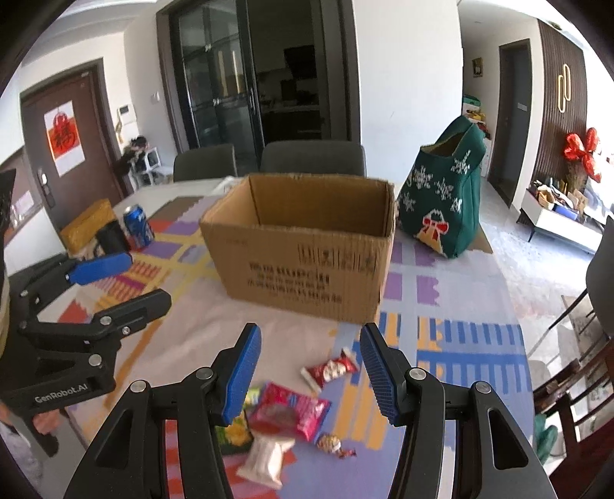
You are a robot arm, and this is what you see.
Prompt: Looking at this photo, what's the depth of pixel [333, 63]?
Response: Estimated at 1109 millimeters.

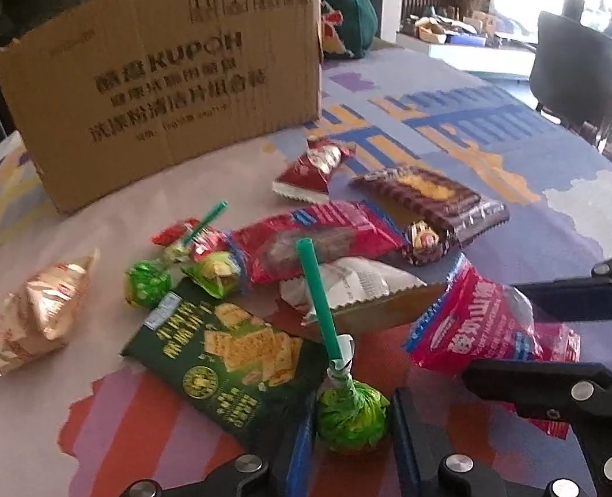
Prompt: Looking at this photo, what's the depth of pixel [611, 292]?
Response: Estimated at 94 millimeters.

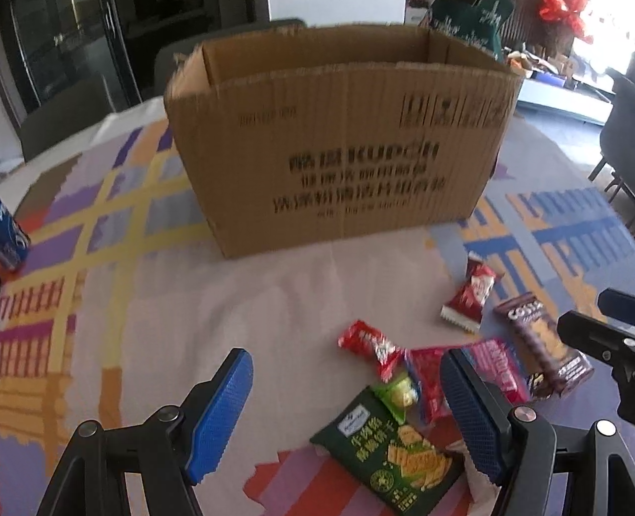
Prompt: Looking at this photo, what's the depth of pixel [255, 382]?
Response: Estimated at 193 millimeters.

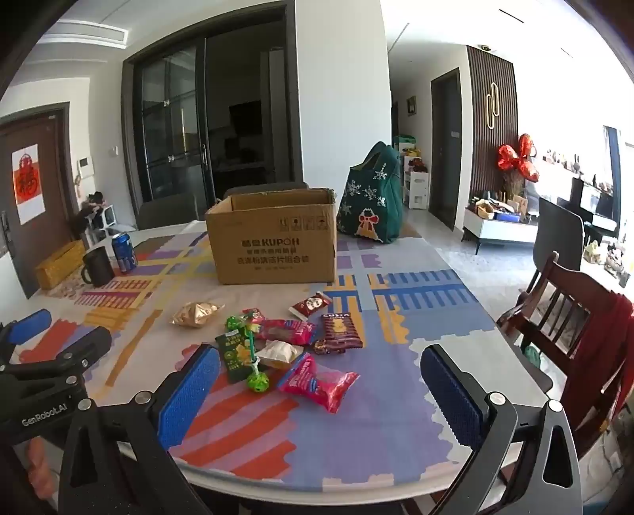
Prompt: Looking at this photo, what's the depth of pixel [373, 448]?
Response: Estimated at 188 millimeters.

